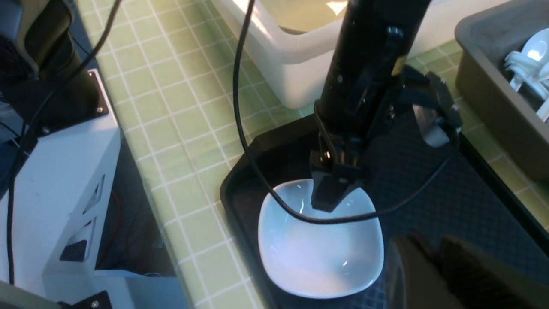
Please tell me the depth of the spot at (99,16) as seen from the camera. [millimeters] 580 millimetres
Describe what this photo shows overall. A black robot arm with a gripper reaches over a white dish in a dark tray, with a loose black cable hanging across the view. The surface underneath has a pale green checked pattern. A white tub and a grey bin holding white items are partly visible along the top and right.
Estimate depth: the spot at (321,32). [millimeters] 385 millimetres
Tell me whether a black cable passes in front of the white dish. Yes, it does.
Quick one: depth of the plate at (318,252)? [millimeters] 410 millimetres
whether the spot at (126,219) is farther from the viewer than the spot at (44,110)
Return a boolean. True
